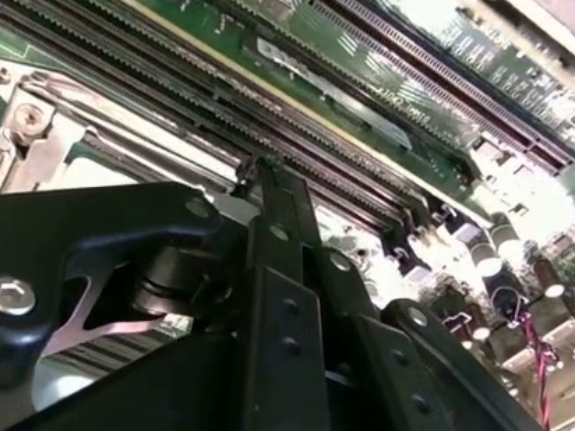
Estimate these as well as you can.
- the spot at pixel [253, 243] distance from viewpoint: 11.2 centimetres
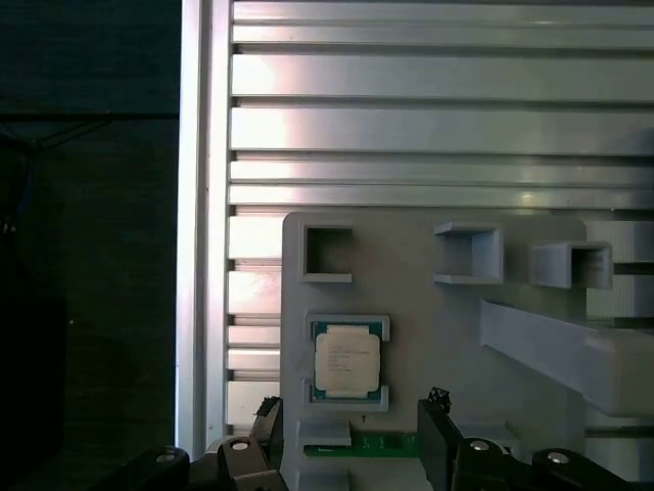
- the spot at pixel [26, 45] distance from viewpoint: 116.0 centimetres
